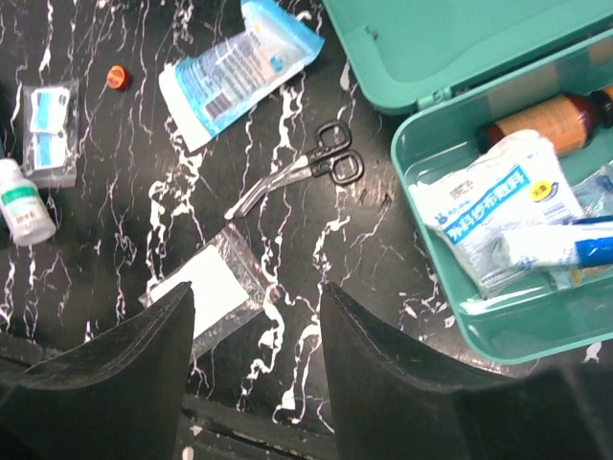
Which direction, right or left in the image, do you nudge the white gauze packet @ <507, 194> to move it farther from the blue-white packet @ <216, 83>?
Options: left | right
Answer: right
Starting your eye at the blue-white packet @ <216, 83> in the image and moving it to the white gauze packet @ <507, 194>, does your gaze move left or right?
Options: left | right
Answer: right
